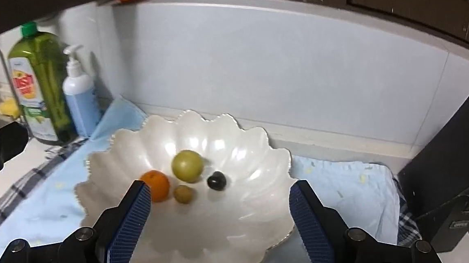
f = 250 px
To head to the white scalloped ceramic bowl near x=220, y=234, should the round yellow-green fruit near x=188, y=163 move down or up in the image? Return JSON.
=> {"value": "down"}
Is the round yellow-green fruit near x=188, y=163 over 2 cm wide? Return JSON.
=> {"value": true}
